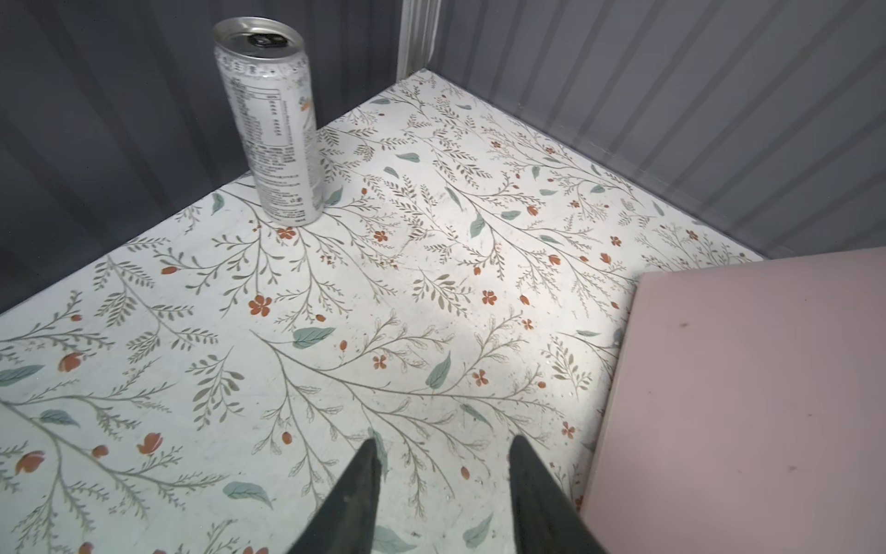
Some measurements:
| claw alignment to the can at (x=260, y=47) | Left by 11.7 centimeters / up by 12.2 centimeters |
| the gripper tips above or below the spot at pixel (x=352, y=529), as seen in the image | Above |
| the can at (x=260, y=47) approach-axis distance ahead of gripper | 18.4 centimeters |
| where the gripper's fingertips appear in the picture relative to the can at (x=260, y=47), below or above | Below |
